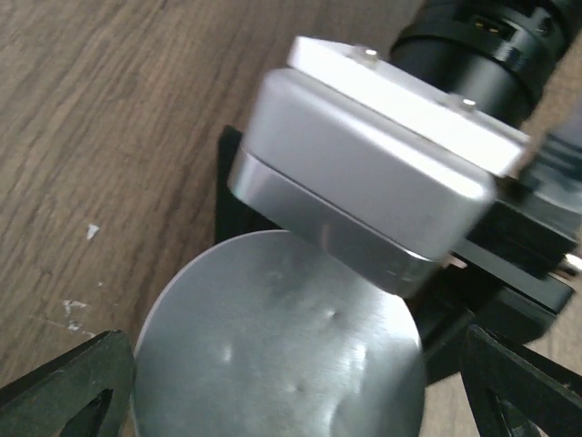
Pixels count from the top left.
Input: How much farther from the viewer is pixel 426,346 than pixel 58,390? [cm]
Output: 5.5 cm, approximately.
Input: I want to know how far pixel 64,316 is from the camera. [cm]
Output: It's 16.4 cm away.
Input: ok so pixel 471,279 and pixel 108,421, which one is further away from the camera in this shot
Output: Pixel 471,279, I'd say.
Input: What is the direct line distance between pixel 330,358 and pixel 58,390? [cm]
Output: Close to 6.4 cm.
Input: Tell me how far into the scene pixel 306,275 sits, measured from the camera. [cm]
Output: I'd estimate 10.5 cm.
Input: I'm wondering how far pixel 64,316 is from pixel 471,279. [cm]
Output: It's about 17.4 cm.
